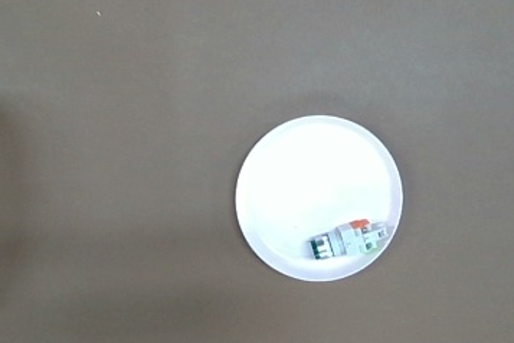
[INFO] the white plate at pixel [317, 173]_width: 7.3 inches
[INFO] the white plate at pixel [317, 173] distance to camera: 24.6 inches
